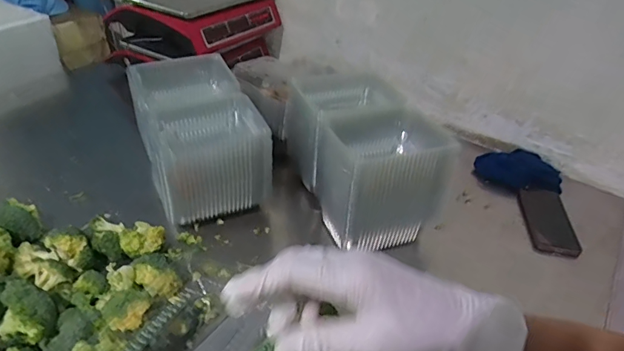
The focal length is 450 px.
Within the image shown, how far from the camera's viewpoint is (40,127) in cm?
93.0

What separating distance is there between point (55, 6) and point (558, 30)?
148.8cm

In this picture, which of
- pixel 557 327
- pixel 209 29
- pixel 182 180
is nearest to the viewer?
pixel 557 327

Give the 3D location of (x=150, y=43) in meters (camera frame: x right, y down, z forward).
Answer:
(-0.375, -0.306, 1.047)

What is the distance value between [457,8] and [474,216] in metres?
0.488

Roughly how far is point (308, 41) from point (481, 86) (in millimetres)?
468

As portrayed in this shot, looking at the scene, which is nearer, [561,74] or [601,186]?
[561,74]

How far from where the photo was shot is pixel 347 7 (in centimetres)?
106.8

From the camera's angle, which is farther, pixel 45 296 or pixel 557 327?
pixel 45 296

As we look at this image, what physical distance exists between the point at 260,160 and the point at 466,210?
1.268ft

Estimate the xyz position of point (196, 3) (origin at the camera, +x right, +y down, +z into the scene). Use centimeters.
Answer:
(-30.8, -46.0, 120.2)

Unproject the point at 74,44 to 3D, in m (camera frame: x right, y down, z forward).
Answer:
(-0.766, -0.422, 1.452)

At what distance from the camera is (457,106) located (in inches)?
39.87

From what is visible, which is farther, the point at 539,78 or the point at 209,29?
the point at 209,29

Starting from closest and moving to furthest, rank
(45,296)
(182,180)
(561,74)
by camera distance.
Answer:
1. (45,296)
2. (182,180)
3. (561,74)

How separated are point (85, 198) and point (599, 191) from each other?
970 millimetres

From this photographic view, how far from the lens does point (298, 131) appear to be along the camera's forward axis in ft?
2.678

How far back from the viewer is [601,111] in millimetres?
839

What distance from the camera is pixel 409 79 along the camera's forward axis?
105.1 cm

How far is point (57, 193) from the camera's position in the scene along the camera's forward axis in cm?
79.8

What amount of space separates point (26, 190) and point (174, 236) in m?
0.303

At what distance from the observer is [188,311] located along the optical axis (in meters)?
0.581

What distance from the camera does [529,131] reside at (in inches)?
36.79
